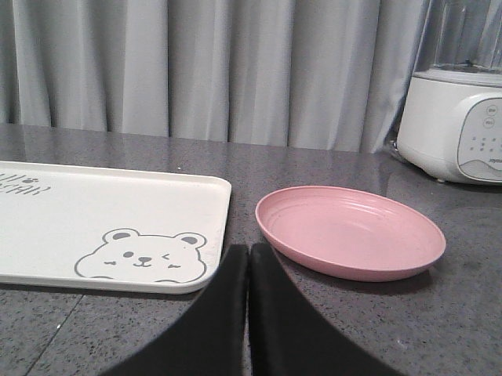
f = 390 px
how much distance between gripper fingers and the pink plate
In centimeters, please.
34.5 centimeters
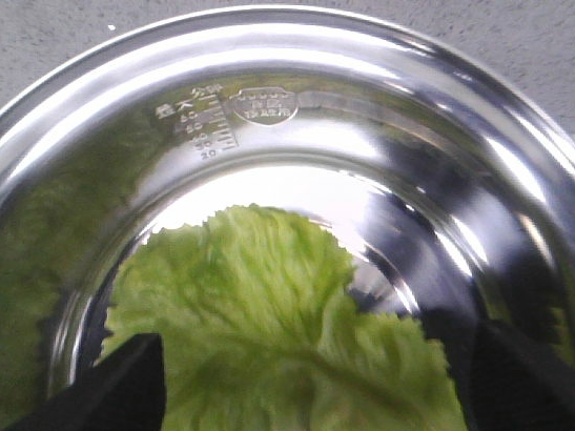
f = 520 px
how much distance between gripper fingers and the steel pot at pixel (411, 117)
In centimeters, please.
11.5 centimeters
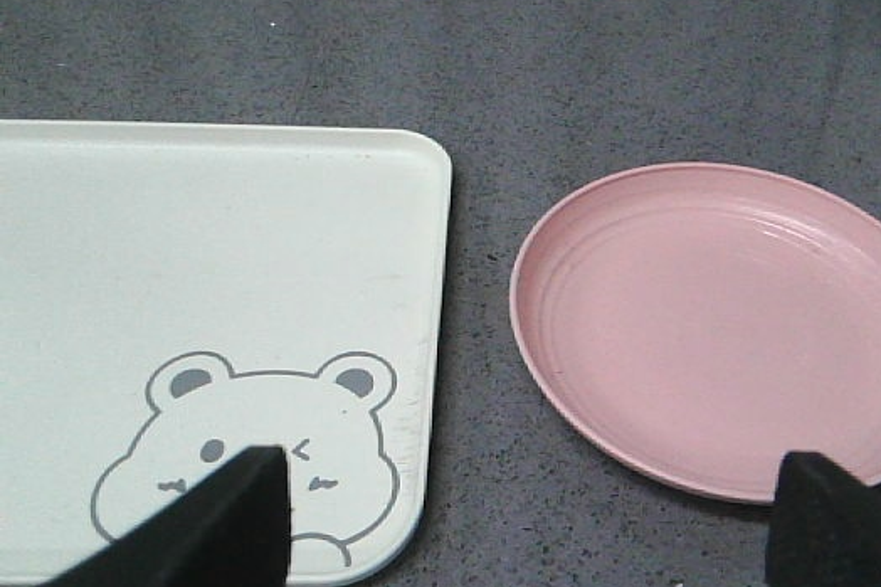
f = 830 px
how much distance between gripper fingers and the pink plate at pixel (742, 328)
In centimeters, please.
28.8 centimeters
